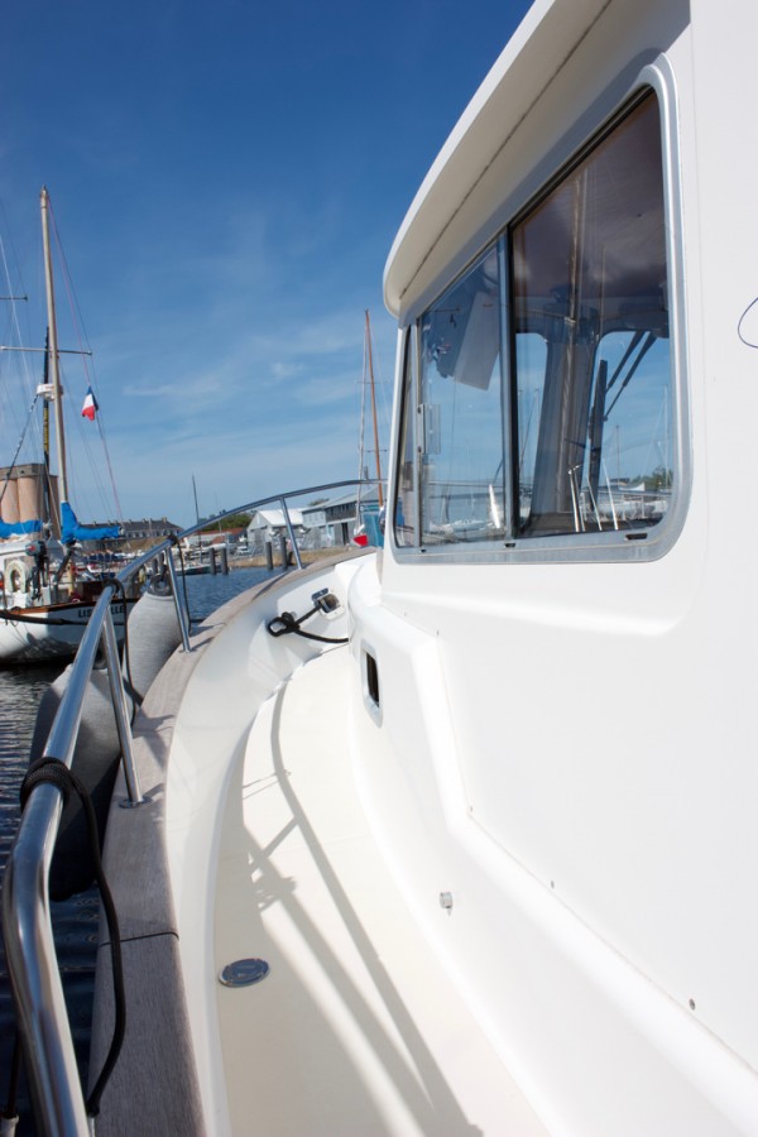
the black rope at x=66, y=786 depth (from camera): 3.6 ft.
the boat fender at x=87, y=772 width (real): 0.7 ft.
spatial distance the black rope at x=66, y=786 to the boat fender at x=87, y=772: 3.9 ft.
